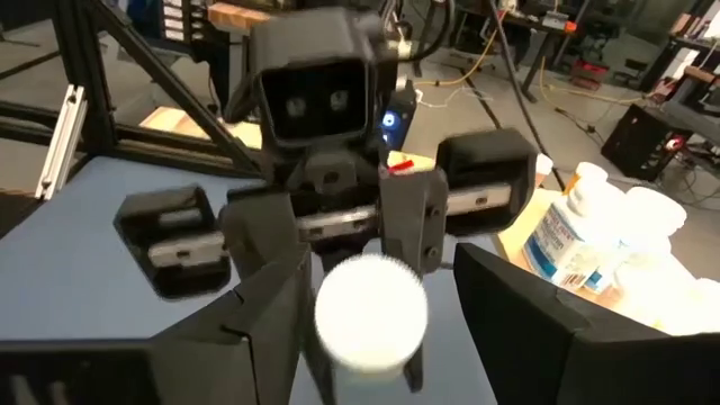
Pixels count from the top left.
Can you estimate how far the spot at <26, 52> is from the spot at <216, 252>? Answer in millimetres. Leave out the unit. 3640
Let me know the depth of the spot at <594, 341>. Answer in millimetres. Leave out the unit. 57
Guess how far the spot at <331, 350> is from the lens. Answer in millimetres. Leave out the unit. 79
